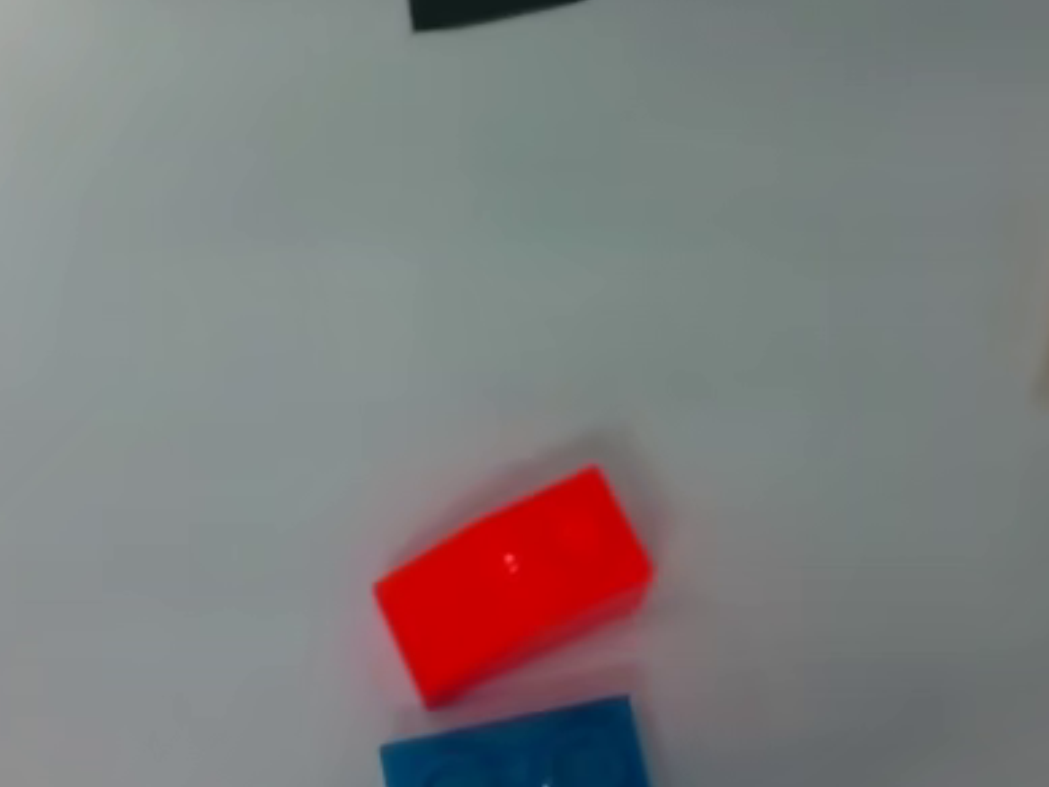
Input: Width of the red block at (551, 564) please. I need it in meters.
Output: 0.016
